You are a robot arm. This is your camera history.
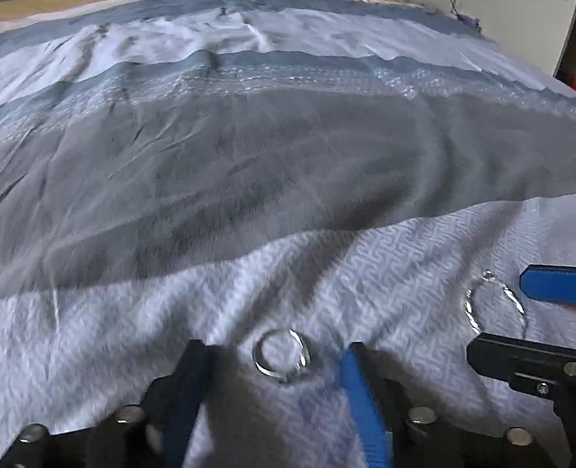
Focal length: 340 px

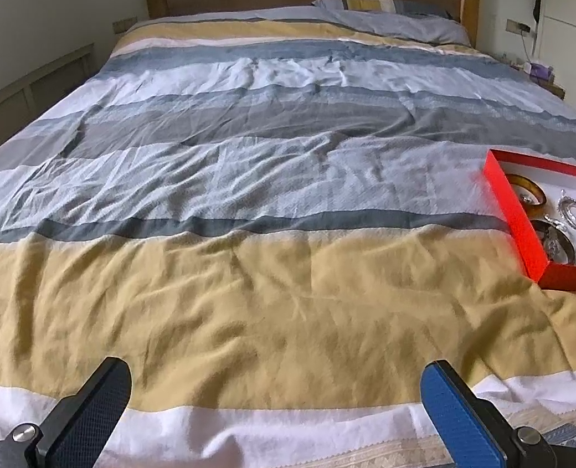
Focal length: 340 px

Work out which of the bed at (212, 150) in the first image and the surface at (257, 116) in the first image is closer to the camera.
The bed at (212, 150) in the first image

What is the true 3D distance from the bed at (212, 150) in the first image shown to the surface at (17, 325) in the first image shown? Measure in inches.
About 5.3 inches

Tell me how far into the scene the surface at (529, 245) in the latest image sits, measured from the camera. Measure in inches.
About 10.9 inches

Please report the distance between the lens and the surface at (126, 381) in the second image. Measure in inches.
About 3.7 inches

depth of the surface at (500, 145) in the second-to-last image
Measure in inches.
About 9.6 inches

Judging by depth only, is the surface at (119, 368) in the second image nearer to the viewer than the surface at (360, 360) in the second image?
Yes

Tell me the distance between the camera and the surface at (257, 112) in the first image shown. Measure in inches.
About 8.7 inches

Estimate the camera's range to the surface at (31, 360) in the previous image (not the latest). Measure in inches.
About 3.6 inches

